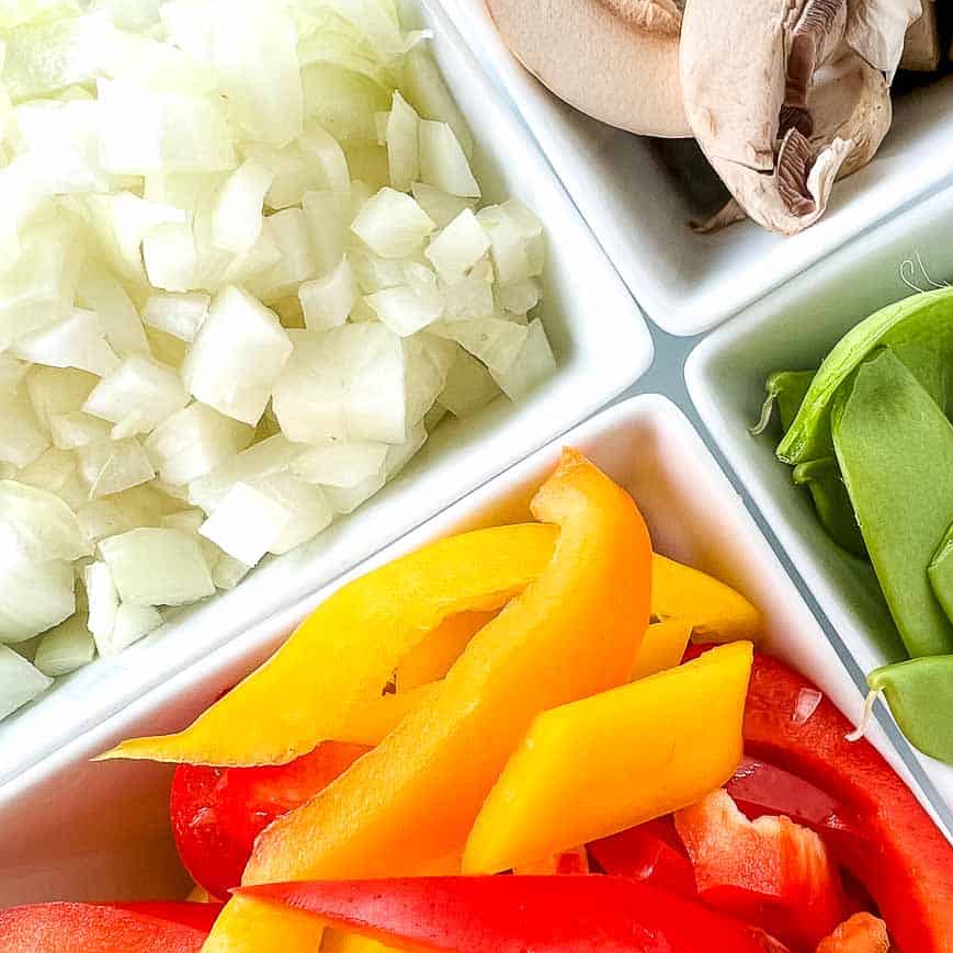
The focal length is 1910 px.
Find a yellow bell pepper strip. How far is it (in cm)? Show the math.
Position in the image: (483, 700)
Edges: (259, 882), (640, 517)
Size in the image = √((640 − 259)² + (882 − 517)²) = 528 px
Physical size ≈ 6.4 cm
Depth = focal length × physical size ÷ size in the image = 1910 × 6.4 ÷ 528 = 23.2 cm
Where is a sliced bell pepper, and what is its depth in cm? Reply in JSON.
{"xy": [578, 951], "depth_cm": 21.7}
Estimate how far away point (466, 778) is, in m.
0.231
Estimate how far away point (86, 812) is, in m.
0.262
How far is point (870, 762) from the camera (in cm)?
25.2
